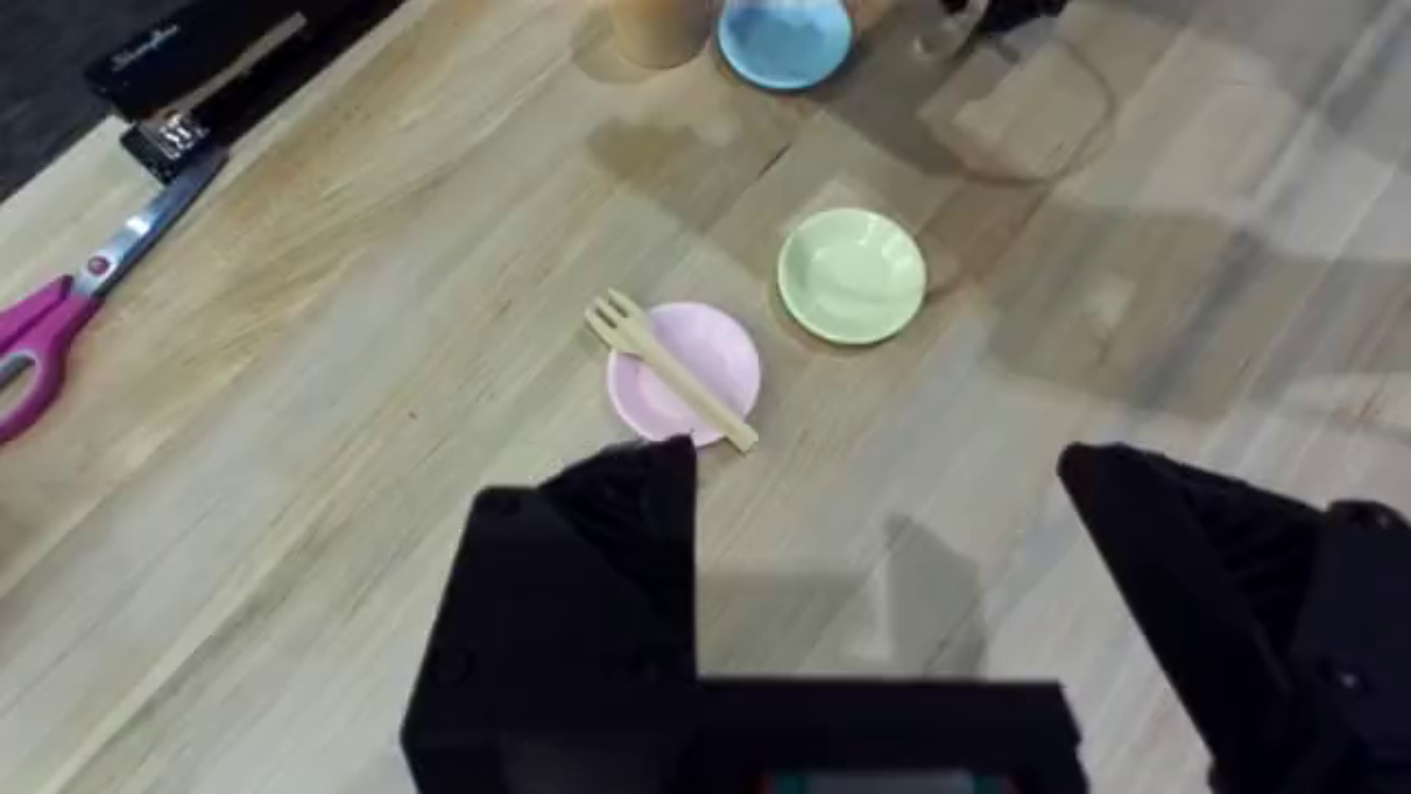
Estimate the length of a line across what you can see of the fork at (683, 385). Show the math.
Real size ≈ 11.4 cm
Opposite edges: (595, 297), (748, 450)
Size in pixels = √((748 - 595)² + (450 - 297)²) = 216 px
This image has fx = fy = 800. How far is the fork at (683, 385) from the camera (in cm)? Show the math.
Distance = focal length · real size / size in pixels = 800 · 11.4 / 216 = 42.2 cm
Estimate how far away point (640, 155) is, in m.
0.464
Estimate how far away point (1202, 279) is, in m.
0.446
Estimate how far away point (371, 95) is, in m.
0.472
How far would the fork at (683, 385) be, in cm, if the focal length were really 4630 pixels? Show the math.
Distance = focal length · real size / size in pixels = 4630 · 11.4 / 216 = 244.4 cm
